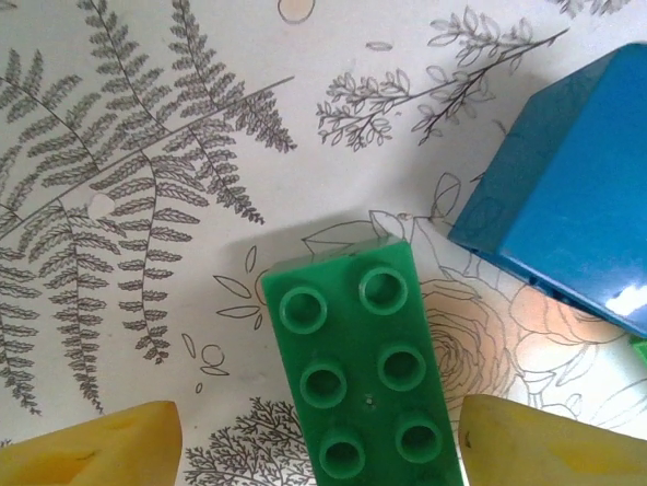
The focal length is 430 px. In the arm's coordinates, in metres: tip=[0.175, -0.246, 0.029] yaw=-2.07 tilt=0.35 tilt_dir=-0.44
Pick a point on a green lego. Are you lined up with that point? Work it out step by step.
Green lego: at (368, 383)
Where the gripper would land: (320, 419)
Error right in the picture ≈ 0.010 m
Error up in the picture ≈ 0.010 m
Picture right, in the arm's axes = (cos(yaw), sin(yaw)) = (cos(-2.07), sin(-2.07)) = (-0.479, -0.878)
Picture up, in the arm's axes = (-sin(yaw), cos(yaw)) = (0.878, -0.479)
Move = error right × picture right + error up × picture up = 0.010 × (-0.479, -0.878) + 0.010 × (0.878, -0.479) = (0.004, -0.014) m
New position = tip + move = (0.175, -0.246) + (0.004, -0.014) = (0.179, -0.260) m
Length of the move = √(0.004² + (-0.014)²) = 0.015 m
Lined up (within 0.02 m)? 0.015 < 0.02, so yes
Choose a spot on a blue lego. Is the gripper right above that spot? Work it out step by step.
Blue lego: at (571, 209)
Where the gripper would land: (320, 419)
Error right in the picture ≈ 0.043 m
Error up in the picture ≈ 0.045 m
Picture right, in the arm's axes = (cos(yaw), sin(yaw)) = (cos(-2.07), sin(-2.07)) = (-0.479, -0.878)
Picture up, in the arm's axes = (-sin(yaw), cos(yaw)) = (0.878, -0.479)
Move = error right × picture right + error up × picture up = 0.043 × (-0.479, -0.878) + 0.045 × (0.878, -0.479) = (0.019, -0.059) m
New position = tip + move = (0.175, -0.246) + (0.019, -0.059) = (0.194, -0.305) m
Length of the move = √(0.019² + (-0.059)²) = 0.062 m
Lined up (within 0.02 m)? 0.062 ≥ 0.02, so no
